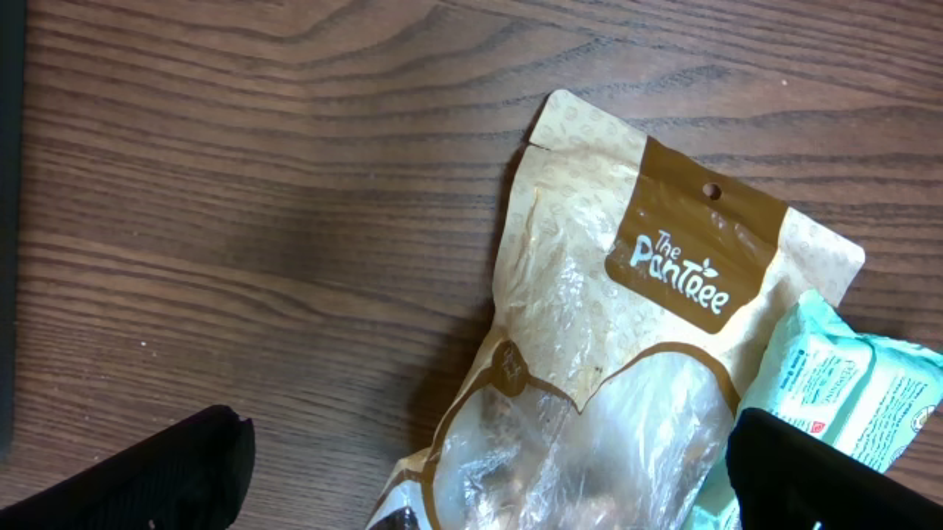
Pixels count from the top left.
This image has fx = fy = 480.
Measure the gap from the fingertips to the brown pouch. About 11.8 centimeters.
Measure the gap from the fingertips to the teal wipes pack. About 16.6 centimeters.
